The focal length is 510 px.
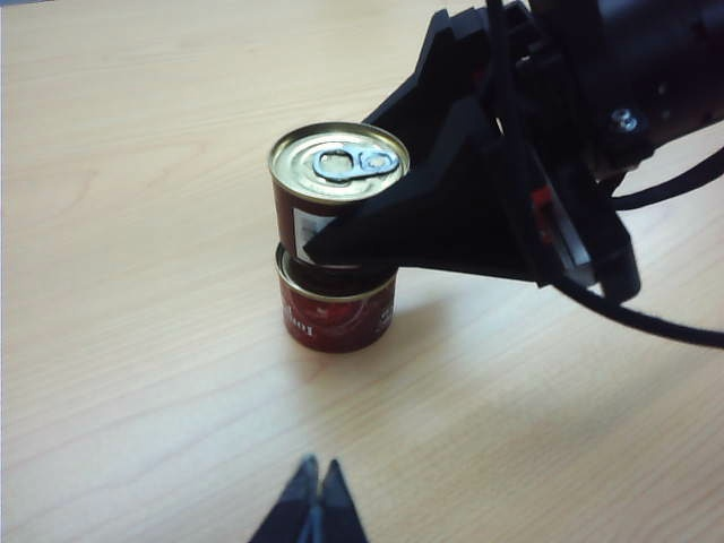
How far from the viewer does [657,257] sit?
29.0 cm

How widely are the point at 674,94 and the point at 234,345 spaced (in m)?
0.195

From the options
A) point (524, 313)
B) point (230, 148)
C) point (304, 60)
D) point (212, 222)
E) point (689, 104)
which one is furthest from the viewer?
point (304, 60)

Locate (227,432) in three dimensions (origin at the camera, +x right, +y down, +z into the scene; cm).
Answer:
(-5.7, 6.4, 20.6)

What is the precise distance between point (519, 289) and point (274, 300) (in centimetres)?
12.7

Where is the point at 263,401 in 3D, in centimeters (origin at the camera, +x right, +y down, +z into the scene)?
(-4.6, 5.4, 21.6)

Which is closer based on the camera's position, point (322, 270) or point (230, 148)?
point (322, 270)

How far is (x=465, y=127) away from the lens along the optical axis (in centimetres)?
14.8

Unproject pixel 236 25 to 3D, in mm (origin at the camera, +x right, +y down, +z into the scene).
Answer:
(-138, -253, 528)

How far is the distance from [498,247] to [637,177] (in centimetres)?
23.1

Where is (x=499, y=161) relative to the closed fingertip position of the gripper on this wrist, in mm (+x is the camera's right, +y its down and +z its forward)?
(44, -68, 45)

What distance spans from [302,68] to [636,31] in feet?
1.160

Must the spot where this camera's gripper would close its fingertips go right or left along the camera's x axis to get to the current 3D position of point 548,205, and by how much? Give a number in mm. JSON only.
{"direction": "right", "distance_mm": 58}

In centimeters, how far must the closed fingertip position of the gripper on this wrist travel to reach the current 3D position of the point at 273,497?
10.6

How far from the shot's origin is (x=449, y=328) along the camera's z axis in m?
0.247

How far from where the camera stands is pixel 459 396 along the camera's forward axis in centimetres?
22.0

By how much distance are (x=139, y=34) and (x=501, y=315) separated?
45.7cm

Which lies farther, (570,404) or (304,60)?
(304,60)

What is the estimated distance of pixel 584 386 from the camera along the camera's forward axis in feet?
0.741

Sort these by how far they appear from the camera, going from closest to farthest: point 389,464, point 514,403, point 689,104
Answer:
point 689,104, point 389,464, point 514,403

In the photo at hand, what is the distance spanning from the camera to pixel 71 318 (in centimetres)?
24.6

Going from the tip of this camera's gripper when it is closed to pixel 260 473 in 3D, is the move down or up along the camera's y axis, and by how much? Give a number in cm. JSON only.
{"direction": "down", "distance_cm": 3.8}

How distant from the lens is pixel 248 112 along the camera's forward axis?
0.397 meters

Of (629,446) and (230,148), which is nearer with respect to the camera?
(629,446)

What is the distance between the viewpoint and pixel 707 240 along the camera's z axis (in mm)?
302

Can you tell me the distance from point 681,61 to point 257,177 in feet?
0.809

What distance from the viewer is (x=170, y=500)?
0.186 m
